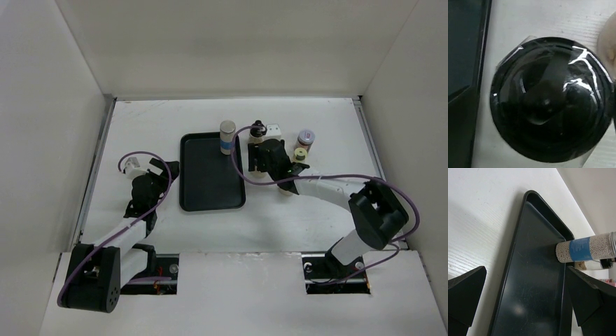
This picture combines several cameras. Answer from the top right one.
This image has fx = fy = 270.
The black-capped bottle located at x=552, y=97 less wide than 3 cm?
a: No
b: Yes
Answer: a
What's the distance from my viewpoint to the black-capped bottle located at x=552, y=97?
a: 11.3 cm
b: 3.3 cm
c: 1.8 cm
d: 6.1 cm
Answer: a
